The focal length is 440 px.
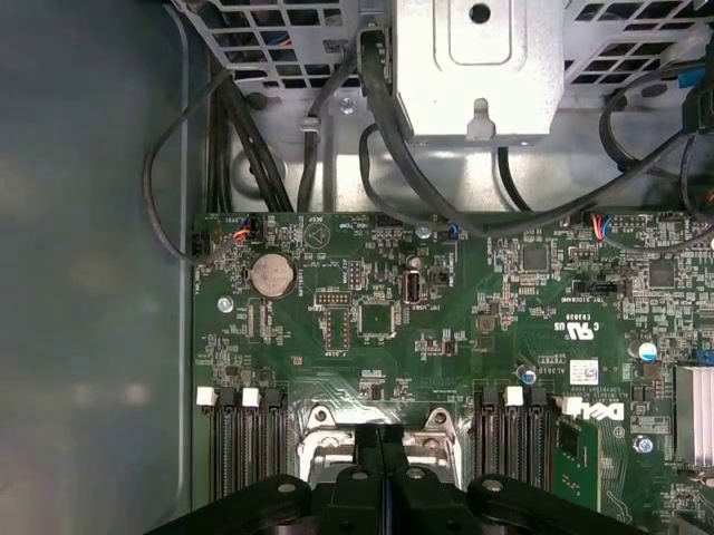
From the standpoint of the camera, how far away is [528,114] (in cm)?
12.7

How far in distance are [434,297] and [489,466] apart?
8.2 centimetres

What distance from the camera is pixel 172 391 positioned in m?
0.20

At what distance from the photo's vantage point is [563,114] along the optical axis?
221 mm

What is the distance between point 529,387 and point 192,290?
0.542 ft

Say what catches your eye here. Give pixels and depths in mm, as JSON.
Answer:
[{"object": "round coin battery", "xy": [271, 273], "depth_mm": 206}, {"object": "grey metal drive cage", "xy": [479, 66], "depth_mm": 127}]

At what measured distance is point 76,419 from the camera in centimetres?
13.6

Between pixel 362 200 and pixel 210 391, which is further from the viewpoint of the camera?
pixel 362 200

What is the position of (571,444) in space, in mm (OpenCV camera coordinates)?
(90, 72, 183)

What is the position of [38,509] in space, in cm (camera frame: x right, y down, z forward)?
(-8.7, 6.5, 12.1)

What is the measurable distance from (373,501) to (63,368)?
9.9 centimetres

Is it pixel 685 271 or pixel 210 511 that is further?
pixel 685 271

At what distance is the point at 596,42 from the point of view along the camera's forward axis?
0.17 meters

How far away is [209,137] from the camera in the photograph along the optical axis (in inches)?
9.00

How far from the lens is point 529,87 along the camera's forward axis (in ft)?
0.41

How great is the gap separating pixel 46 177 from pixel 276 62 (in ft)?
0.36

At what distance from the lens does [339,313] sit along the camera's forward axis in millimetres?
210
